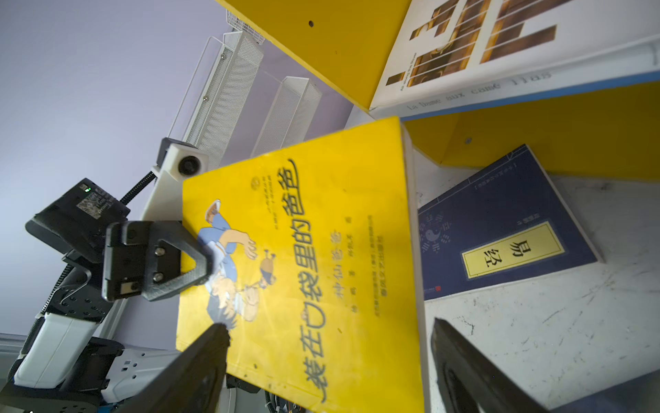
How much should the claw move across and up or down to aim at the yellow book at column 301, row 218 (cm)?
Left by 1.3 cm, up by 1.6 cm.
Along the tool's pointing axis, how far past the tip is the cover at column 500, row 231?
A) 25.1 cm
B) 15.3 cm
C) 41.3 cm
B)
My fingers vs the cover at column 500, row 231: how far apart, left to right?
A) right by 19.8 cm
B) left by 19.8 cm
A)
How far does the TCP still need to travel forward to reach the level of the yellow book?
A) 3.9 cm
B) 12.8 cm
C) 5.8 cm
D) 8.6 cm
C)
